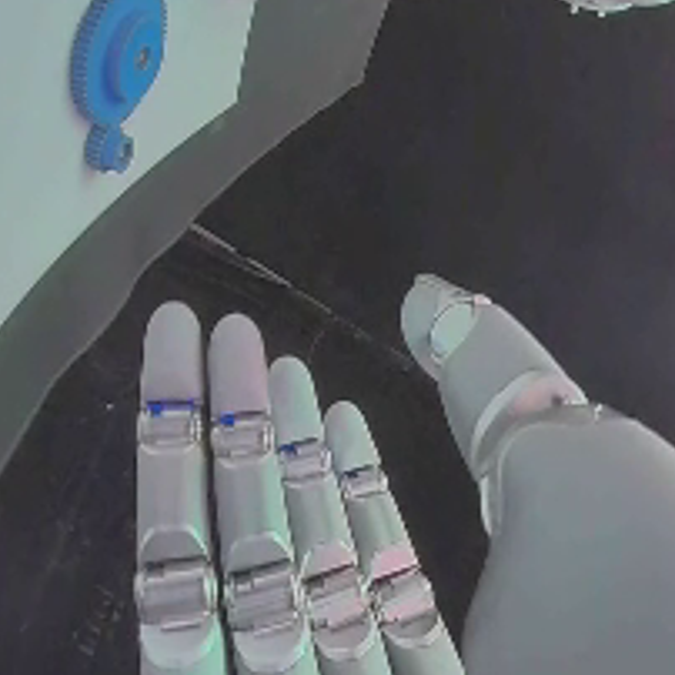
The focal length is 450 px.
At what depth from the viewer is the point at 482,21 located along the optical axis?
87.3cm

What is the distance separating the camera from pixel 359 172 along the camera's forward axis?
3.177 feet

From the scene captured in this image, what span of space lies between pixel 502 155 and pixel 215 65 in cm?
73.9

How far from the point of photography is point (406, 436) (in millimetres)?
900

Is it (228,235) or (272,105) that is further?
(228,235)

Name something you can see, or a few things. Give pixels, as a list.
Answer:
- gear (121,35)

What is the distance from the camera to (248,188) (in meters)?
1.003

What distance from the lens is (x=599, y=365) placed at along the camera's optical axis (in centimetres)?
93.3

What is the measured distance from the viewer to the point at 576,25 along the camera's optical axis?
2.749 ft

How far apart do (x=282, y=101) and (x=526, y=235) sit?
635mm

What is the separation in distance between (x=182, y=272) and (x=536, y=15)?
84.4cm

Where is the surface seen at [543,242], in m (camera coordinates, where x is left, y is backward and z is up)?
(-0.432, -0.923, 0.183)

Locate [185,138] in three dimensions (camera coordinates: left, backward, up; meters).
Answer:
(0.116, -0.337, 0.119)

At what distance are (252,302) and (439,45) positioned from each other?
1.868 feet

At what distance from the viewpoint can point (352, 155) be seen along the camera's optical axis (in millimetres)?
965

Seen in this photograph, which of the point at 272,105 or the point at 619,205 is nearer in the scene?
the point at 272,105

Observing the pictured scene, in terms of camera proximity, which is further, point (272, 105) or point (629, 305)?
point (629, 305)

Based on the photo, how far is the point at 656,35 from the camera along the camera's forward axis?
31.73 inches
